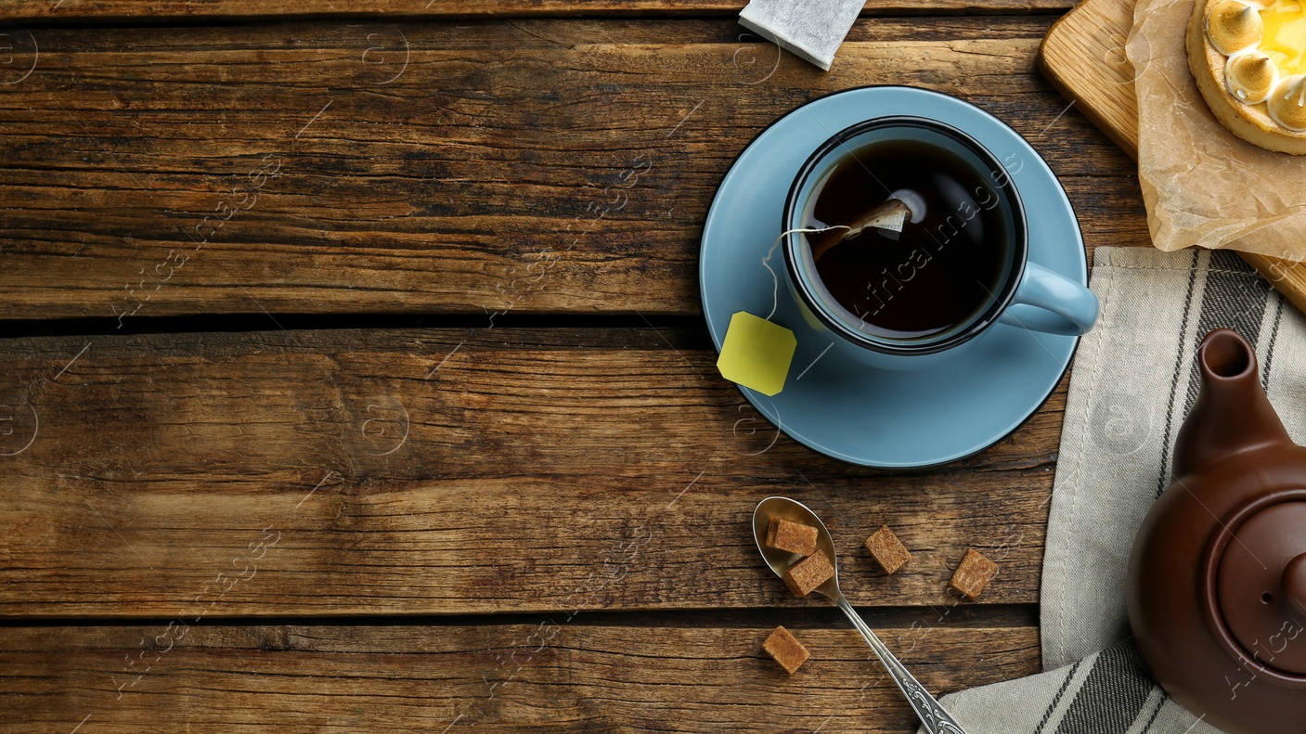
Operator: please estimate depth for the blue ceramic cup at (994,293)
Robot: Looking through the camera, the blue ceramic cup at (994,293) is about 0.403 m away.
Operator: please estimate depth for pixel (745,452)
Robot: Looking through the camera, pixel (745,452) is about 0.473 m away.
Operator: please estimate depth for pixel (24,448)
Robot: Looking through the camera, pixel (24,448) is about 0.487 m away.
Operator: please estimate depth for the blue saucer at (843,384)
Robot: Looking through the camera, the blue saucer at (843,384) is about 0.451 m away.
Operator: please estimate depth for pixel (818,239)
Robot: Looking through the camera, pixel (818,239) is about 0.424 m away.
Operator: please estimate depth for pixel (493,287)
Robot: Looking through the camera, pixel (493,287) is about 0.484 m away.
